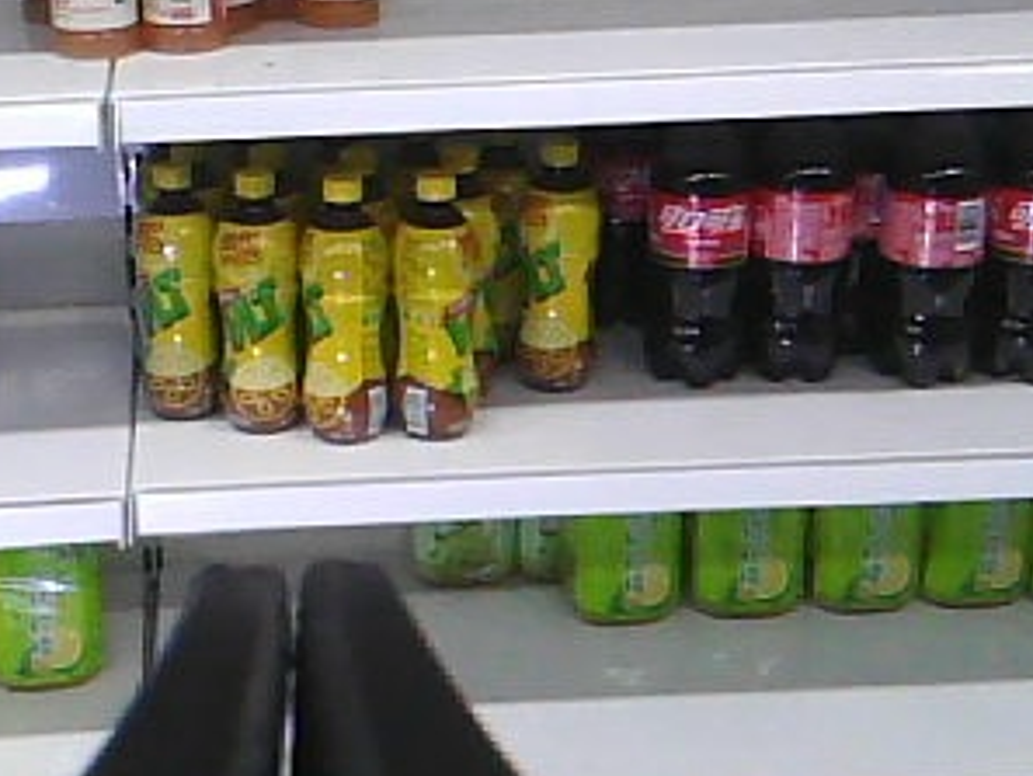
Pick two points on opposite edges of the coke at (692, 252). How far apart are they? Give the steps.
Actual size ~ 7.5 cm
Endpoints: (648, 251), (745, 255)
Apparent size = sqrt((745 - 648)**2 + (255 - 251)**2) = 97 px
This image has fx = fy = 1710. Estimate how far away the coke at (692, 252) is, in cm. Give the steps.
Depth = focal length * actual size / apparent size = 1710 * 7.5 / 97 = 132.2 cm
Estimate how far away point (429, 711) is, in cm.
9.5
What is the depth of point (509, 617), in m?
1.528
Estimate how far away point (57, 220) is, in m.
1.549
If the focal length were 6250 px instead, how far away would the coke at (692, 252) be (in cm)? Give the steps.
Depth = focal length * actual size / apparent size = 6250 * 7.5 / 97 = 483.2 cm
